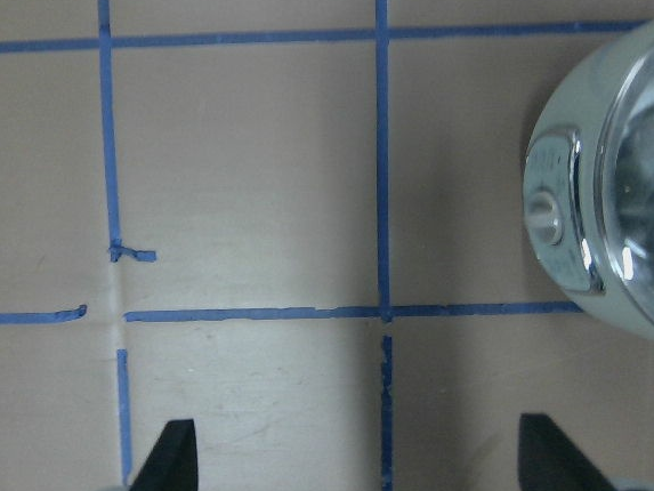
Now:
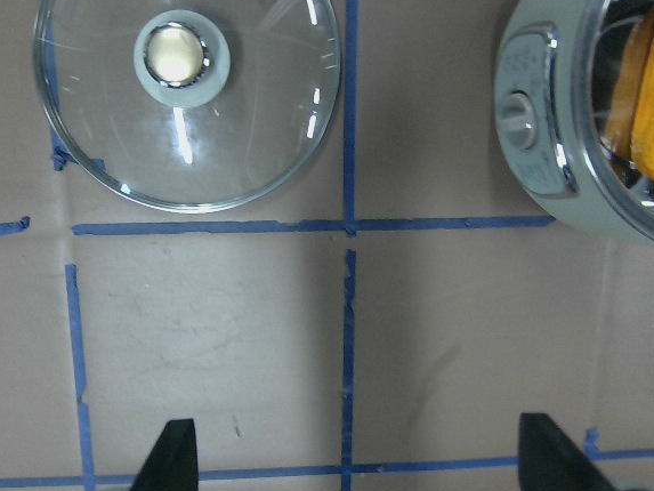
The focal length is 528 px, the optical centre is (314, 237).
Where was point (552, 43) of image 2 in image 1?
[576, 147]
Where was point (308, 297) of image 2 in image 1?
[346, 383]
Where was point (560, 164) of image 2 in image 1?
[587, 264]
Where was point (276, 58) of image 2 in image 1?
[314, 157]
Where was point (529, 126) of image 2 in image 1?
[555, 223]
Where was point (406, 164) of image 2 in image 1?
[440, 253]
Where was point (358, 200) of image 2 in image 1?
[394, 287]
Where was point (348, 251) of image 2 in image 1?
[384, 337]
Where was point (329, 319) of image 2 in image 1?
[367, 405]
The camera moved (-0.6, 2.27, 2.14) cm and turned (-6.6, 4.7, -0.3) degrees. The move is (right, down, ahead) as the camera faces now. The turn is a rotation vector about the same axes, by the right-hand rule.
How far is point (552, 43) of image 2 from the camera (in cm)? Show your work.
Same point in image 1: (576, 147)
Lens distortion: small
With the camera's turn undone = (576, 147) rotated by (6.6, -4.7, 0.3) degrees = (531, 89)
Shift in y = 89 - 43 = 46 px
Pixels from centre = 89 - 237 = -148 px
Depth = (focal length * move down - pixels from centre * move ahead) / shift = (528 * 2.27 - (-148) * 2.14) / 46 = (1198.56 - (-316.72)) / 46 = 1515.28 / 46 = 32.9 cm
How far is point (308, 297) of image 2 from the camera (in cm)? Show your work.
Same point in image 1: (346, 383)
Lens distortion: small
With the camera's turn undone = (346, 383) rotated by (6.6, -4.7, 0.3) degrees = (302, 319)
Shift in y = 319 - 297 = 22 px
Pixels from centre = 319 - 237 = 82 px
Depth = (focal length * move down - pixels from centre * move ahead) / shift = (528 * 2.27 - 82 * 2.14) / 22 = (1198.56 - 175.48) / 22 = 1023.08 / 22 = 46.5 cm
